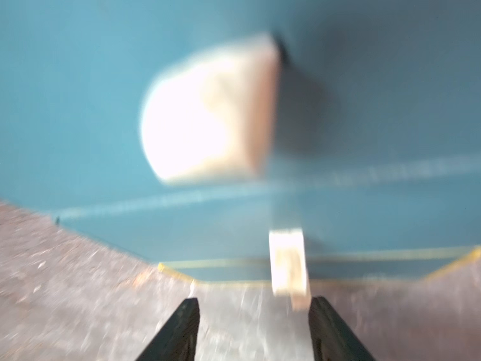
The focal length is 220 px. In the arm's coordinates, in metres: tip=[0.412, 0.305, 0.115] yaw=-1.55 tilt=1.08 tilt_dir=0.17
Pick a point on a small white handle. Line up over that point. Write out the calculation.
Small white handle: at (290, 266)
Spot straight below the gripper: (286, 327)
Gap right in the image ≈ 0.020 m
Gap up in the image ≈ 0.013 m
Image right, in the arm's axes = (cos(yaw), sin(yaw)) = (cos(-1.55), sin(-1.55)) = (0.021, -1.000)
Image up, in the arm's axes = (-sin(yaw), cos(yaw)) = (1.000, 0.021)
Move = gap right × image right + gap up × image up = 0.020 × (0.021, -1.000) + 0.013 × (1.000, 0.021) = (0.013, -0.020) m
Target = tip + move = (0.412, 0.305) + (0.013, -0.020) = (0.425, 0.285) m
Distance to move = √(0.013² + (-0.020)²) = 0.024 m
Lined up to begin with (within 0.02 m)? 0.024 ≥ 0.02, so no
